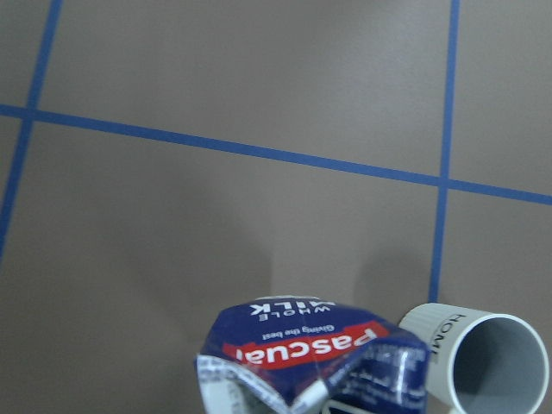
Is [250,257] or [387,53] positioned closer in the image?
[250,257]

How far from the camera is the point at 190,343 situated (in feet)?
1.169

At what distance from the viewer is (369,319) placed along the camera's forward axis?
21.9 centimetres

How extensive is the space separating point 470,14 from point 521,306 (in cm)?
31.6

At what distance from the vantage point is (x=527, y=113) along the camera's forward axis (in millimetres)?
432

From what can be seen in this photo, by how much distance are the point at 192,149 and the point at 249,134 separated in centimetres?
5.6

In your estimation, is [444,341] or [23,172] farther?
[23,172]

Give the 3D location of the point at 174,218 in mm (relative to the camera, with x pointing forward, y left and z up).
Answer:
(366, 93, -8)

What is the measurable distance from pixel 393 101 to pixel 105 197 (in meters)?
0.295

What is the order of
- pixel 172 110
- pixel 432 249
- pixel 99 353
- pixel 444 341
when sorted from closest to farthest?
pixel 444 341 → pixel 99 353 → pixel 172 110 → pixel 432 249

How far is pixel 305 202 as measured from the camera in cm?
38.6

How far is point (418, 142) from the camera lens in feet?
1.344

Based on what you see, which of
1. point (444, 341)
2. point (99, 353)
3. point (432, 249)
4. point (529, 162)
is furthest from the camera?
point (529, 162)

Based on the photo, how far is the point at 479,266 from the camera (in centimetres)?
40.6

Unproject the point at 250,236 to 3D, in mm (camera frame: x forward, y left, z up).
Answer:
(374, 24, -26)

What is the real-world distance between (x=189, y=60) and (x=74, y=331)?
266 millimetres

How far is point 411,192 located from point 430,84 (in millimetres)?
117

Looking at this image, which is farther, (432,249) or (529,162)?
(529,162)

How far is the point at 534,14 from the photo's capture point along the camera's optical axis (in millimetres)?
448

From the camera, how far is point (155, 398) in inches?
13.66

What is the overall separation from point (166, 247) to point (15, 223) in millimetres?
130

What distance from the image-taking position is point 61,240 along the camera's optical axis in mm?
349

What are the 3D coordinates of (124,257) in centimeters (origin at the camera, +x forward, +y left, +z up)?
(35.6, 13.5, -4.3)
